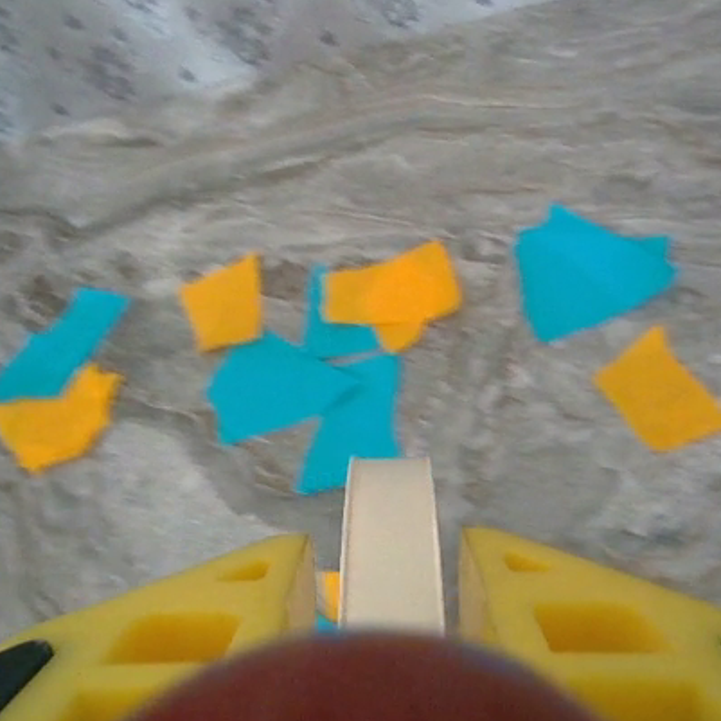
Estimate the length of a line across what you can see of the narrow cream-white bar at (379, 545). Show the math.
True size ~ 1.4 cm
Edges: (342, 545), (437, 545)
Size in pixels = 437 - 342 = 95 px
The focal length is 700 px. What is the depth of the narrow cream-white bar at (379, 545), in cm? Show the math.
Distance = focal length * true size / size in pixels = 700 * 1.4 / 95 = 10.3 cm
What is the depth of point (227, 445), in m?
0.357
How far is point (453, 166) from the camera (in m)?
0.426
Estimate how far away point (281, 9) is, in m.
0.501
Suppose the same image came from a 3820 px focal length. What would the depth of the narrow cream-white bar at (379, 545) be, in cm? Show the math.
Distance = focal length * true size / size in pixels = 3820 * 1.4 / 95 = 56.3 cm
